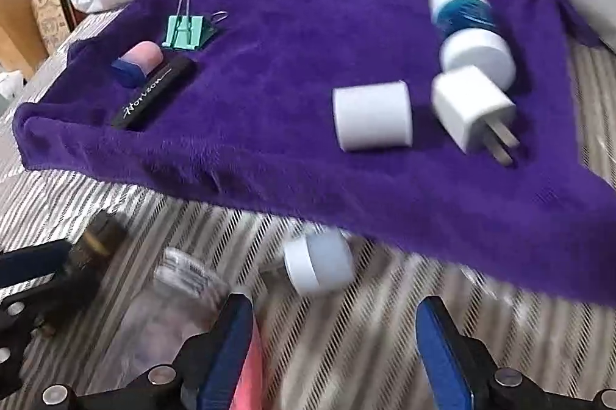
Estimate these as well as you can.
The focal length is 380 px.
How wide does the white roll seen at (371, 116) measure? Answer: Roughly 0.032 meters
